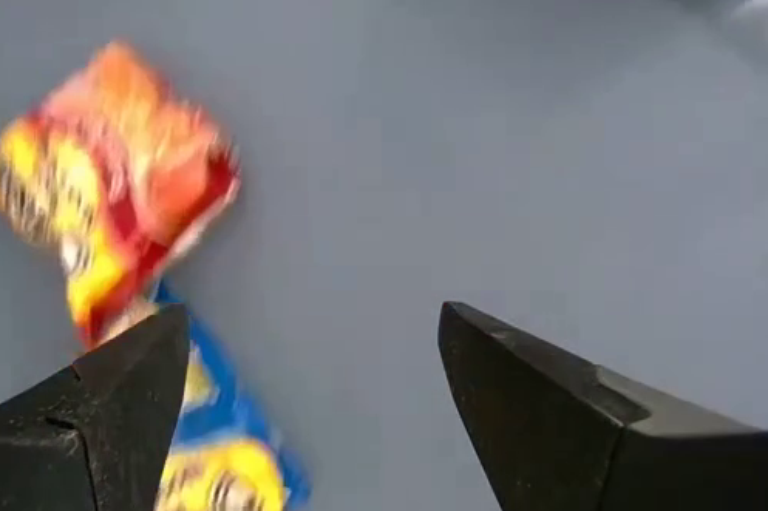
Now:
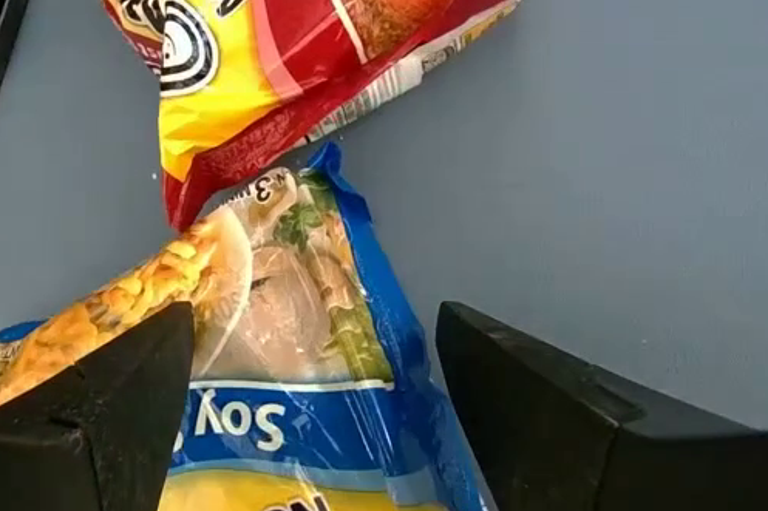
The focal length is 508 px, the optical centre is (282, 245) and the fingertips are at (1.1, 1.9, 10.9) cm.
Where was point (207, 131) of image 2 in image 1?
[94, 294]
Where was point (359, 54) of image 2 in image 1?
[160, 241]
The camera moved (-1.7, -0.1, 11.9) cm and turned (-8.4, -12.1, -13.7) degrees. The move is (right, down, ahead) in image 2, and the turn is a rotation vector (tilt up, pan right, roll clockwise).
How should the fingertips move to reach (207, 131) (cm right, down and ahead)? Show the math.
In image 1: (94, 294)
Lens distortion: small
Without the rotation = (94, 294) rotated by (8.4, 12.1, 13.7) degrees = (210, 188)
Parallax in y = 188 − 131 = 57 px
Pixels from centre = 188 − 245 = -57 px
Depth = (focal length × move down − pixels from centre × move ahead) ÷ parallax = (508 × (-0.1) − (-57) × 11.9) ÷ 57 = (-50.8 − (-678.3)) ÷ 57 = 627.5 ÷ 57 = 11.0 cm
Right of the camera = (x − centre x) × depth ÷ focal length = (207 − 282) × 11.0 ÷ 508 = -1.6 cm
Down from the camera = (y − centre y) × depth ÷ focal length = (131 − 245) × 11.0 ÷ 508 = -2.5 cm
Offset = (right, down, depth) − fingertips = (-1.6, -2.5, 11.0) − (1.1, 1.9, 10.9) = (-2.7, -4.4, 0.1) cm
Is that point where the fingertips would close? no
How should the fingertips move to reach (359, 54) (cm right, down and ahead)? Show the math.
In image 1: (160, 241)
Lens distortion: small
Without the rotation = (160, 241) rotated by (8.4, 12.1, 13.7) degrees = (281, 152)
Parallax in y = 152 − 54 = 98 px
Pixels from centre = 152 − 245 = -93 px
Depth = (focal length × move down − pixels from centre × move ahead) ÷ parallax = (508 × (-0.1) − (-93) × 11.9) ÷ 98 = (-50.8 − (-1106.7)) ÷ 98 = 1055.9 ÷ 98 = 10.8 cm
Right of the camera = (x − centre x) × depth ÷ focal length = (359 − 282) × 10.8 ÷ 508 = 1.6 cm
Down from the camera = (y − centre y) × depth ÷ focal length = (54 − 245) × 10.8 ÷ 508 = -4.1 cm
Offset = (right, down, depth) − fingertips = (1.6, -4.1, 10.8) − (1.1, 1.9, 10.9) = (0.5, -6.0, -0.1) cm
Is that point where the fingertips would close? no
